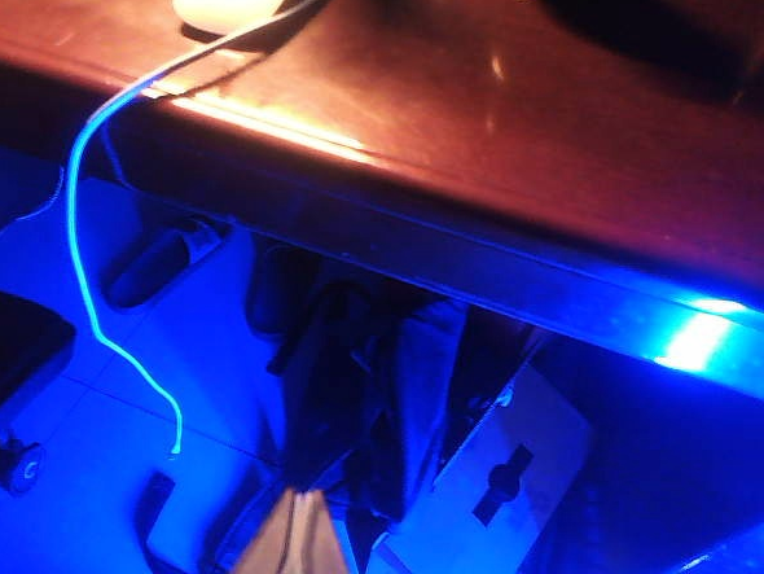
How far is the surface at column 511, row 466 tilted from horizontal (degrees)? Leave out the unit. 2
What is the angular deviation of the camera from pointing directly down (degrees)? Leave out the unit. 38
